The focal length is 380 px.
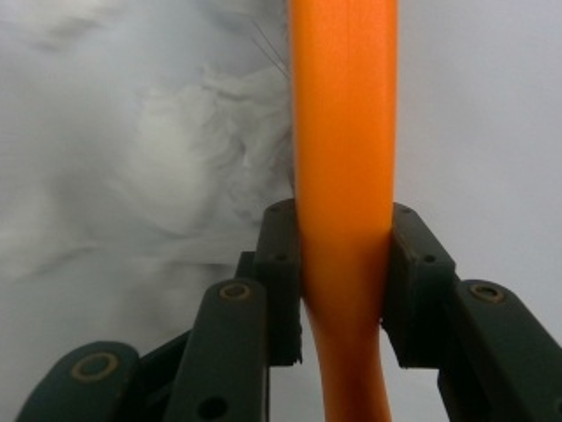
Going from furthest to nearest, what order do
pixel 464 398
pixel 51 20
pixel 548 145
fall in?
pixel 548 145 → pixel 51 20 → pixel 464 398

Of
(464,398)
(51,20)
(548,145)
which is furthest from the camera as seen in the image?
(548,145)

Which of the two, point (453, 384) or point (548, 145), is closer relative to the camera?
point (453, 384)

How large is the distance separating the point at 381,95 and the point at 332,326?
54 mm

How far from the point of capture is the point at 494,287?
0.07 metres

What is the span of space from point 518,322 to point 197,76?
0.440 feet

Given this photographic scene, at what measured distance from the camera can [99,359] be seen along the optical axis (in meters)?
0.06

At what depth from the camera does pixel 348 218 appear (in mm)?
85

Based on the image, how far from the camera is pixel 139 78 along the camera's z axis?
148 mm

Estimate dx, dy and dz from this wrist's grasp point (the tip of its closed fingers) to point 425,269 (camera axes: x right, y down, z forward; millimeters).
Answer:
(13, 5, -38)

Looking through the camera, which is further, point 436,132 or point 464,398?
point 436,132

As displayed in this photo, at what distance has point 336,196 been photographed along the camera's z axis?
0.08m

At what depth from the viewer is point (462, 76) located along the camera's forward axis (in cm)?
15.8

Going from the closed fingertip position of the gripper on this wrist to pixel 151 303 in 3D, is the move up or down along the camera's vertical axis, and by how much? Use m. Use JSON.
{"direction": "down", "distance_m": 0.029}

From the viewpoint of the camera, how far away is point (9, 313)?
149 millimetres

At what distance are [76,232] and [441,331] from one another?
130mm

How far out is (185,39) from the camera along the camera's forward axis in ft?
0.49

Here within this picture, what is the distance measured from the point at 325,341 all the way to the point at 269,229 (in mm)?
31

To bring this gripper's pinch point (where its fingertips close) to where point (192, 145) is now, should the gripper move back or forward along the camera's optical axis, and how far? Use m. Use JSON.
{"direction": "forward", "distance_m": 0.035}

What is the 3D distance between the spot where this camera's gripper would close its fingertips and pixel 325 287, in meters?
0.03

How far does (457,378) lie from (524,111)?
140 mm

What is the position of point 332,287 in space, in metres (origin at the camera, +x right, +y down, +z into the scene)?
(0.012, 0.018, 0.089)

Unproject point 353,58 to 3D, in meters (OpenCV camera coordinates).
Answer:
(0.015, -0.031, 0.076)

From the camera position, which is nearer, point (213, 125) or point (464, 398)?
point (464, 398)

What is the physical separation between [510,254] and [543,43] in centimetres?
9.4

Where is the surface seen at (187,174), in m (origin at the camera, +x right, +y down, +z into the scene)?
(-0.035, -0.014, 0.147)

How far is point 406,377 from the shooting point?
16.5cm
